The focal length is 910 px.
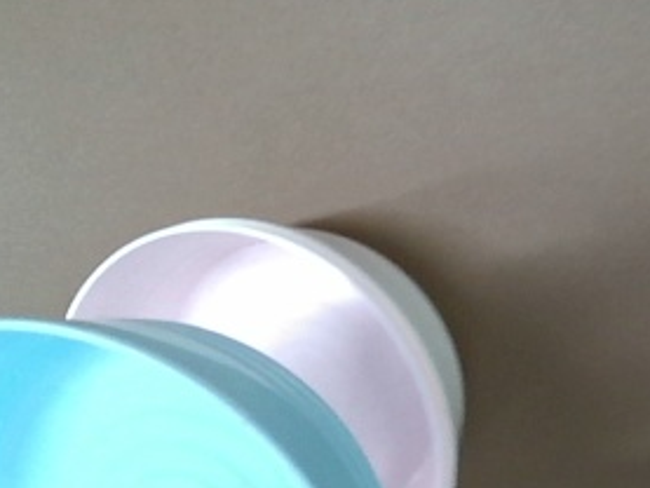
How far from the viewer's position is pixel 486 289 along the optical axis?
0.853 feet

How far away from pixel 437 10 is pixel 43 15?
0.131 m

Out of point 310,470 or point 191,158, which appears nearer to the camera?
point 310,470

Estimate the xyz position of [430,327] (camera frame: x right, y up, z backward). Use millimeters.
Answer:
(31, -24, -259)

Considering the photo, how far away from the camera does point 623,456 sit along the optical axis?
0.251 metres

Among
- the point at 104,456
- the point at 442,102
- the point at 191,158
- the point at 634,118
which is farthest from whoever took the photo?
the point at 191,158

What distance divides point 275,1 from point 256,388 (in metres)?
0.153

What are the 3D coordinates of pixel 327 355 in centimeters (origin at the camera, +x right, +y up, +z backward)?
(0.1, -3.3, -26.7)

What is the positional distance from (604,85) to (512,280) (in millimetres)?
59

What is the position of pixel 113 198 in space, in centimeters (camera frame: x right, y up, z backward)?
(-6.7, 1.4, -30.9)

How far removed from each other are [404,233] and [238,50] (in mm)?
73

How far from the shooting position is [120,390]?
19.0 cm

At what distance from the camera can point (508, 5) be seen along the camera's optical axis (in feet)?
0.799

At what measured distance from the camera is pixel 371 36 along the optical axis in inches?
10.29

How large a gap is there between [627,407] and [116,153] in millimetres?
178

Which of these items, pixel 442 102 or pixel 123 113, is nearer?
pixel 442 102

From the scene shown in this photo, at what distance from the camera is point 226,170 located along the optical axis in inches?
11.39

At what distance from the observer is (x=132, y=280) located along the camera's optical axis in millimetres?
273

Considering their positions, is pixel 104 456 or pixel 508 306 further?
pixel 508 306

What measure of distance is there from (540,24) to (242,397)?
0.144 m

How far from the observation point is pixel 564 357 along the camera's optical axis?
25.3 cm

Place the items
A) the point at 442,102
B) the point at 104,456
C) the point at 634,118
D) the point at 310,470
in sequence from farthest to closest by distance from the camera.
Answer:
the point at 442,102
the point at 634,118
the point at 104,456
the point at 310,470

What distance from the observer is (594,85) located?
0.778ft
